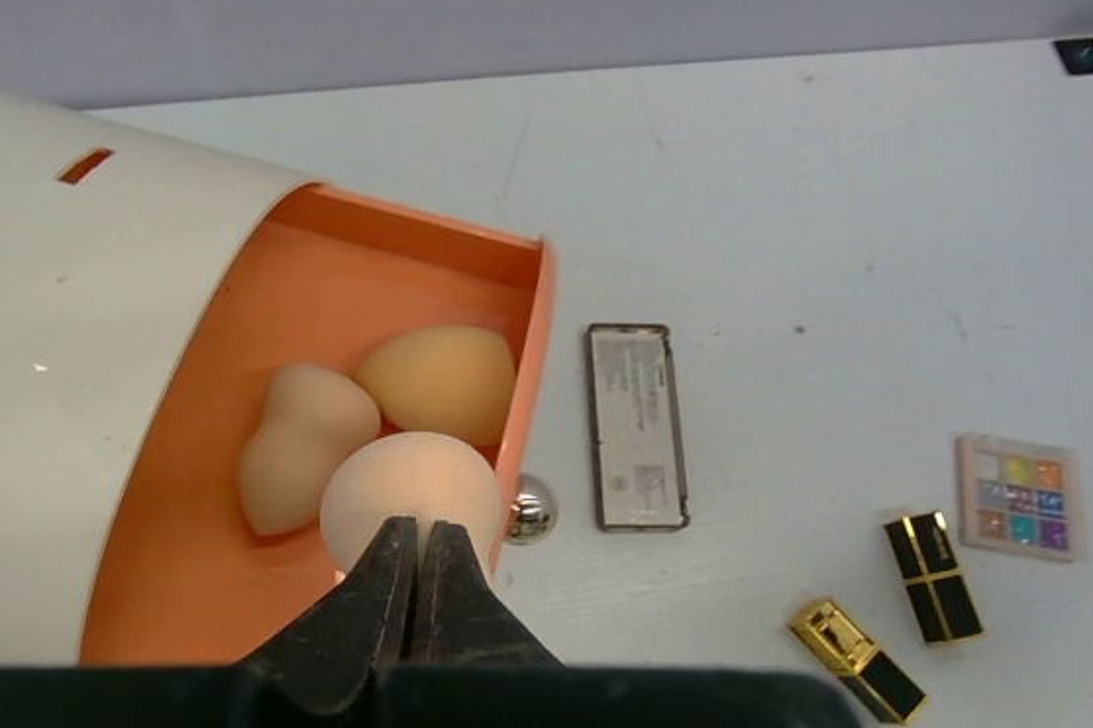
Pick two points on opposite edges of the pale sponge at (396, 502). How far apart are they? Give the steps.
Real size ≈ 3.8 cm
Endpoints: (322, 500), (501, 505)
Size in pixels = √((501 − 322)² + (505 − 500)²) = 179 px
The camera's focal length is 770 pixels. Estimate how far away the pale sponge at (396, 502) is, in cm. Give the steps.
Depth = focal length × real size ÷ size in pixels = 770 × 3.8 ÷ 179 = 16.3 cm
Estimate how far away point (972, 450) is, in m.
0.48
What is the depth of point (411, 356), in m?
0.25
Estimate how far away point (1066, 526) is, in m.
0.47
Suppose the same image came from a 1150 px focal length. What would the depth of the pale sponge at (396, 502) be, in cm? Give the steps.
Depth = focal length × real size ÷ size in pixels = 1150 × 3.8 ÷ 179 = 24.4 cm
